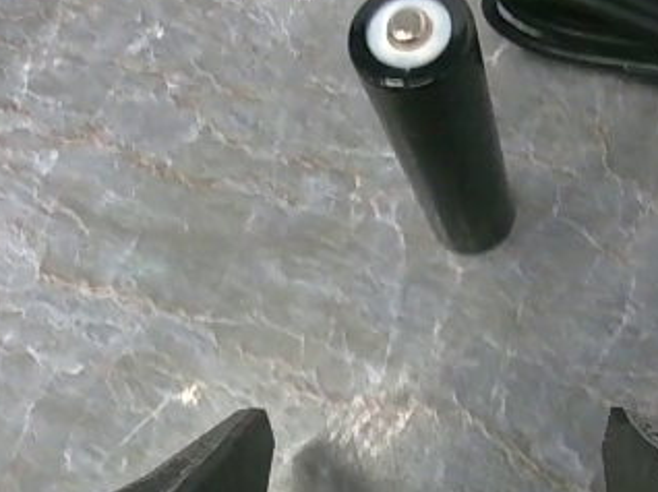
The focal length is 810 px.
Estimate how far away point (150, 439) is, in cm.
17.1
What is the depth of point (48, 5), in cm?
21.2
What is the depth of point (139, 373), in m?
0.176
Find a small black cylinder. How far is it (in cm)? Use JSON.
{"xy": [414, 46], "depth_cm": 11.1}
